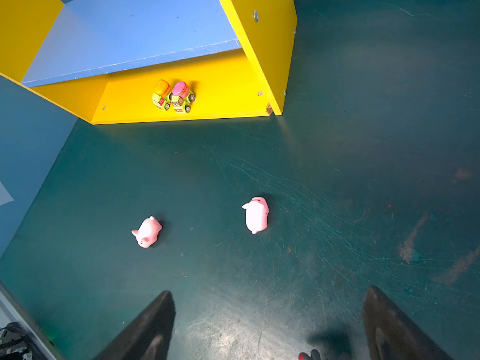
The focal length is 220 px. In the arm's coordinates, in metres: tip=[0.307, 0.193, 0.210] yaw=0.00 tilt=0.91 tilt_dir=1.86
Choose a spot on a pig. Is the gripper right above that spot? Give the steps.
Pig: pixel (146, 235)
Where the gripper would land: (316, 282)
Offset right in the image ≈ -0.266 m
Offset up in the image ≈ 0.065 m
Image right, in the arm's axes = (cos(yaw), sin(yaw)) = (cos(0.00), sin(0.00)) = (1.000, 0.000)
Image up, in the arm's axes = (-sin(yaw), cos(yaw)) = (0.000, 1.000)
Move = offset right × image right + offset up × image up = -0.266 × (1.000, 0.000) + 0.065 × (0.000, 1.000) = (-0.266, 0.065) m
New position = tip + move = (0.307, 0.193) + (-0.266, 0.065) = (0.041, 0.258) m
Distance to move = √((-0.266)² + 0.065²) = 0.274 m
Lined up (within 0.02 m)? 0.274 ≥ 0.02, so no
